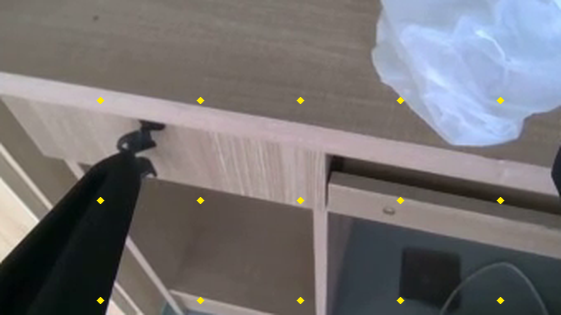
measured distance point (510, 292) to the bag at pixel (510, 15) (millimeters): 841
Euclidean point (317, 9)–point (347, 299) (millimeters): 698
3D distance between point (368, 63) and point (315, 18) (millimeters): 62
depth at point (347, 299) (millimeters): 1009
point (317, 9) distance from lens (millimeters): 437
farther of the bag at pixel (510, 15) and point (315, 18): point (315, 18)
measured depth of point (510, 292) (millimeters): 996
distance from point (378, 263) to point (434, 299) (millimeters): 125
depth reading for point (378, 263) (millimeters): 1047
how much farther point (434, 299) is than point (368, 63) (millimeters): 598
